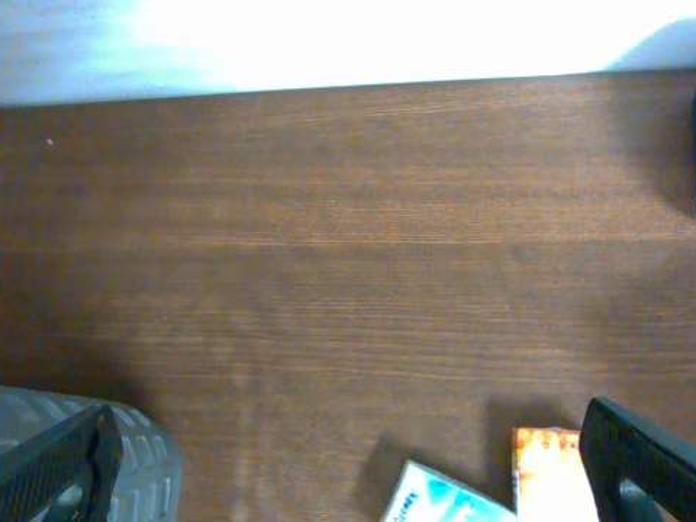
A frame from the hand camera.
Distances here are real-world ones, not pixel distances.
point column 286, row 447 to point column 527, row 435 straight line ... 168 millimetres.
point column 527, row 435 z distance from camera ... 303 millimetres.
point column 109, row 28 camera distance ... 374 millimetres.
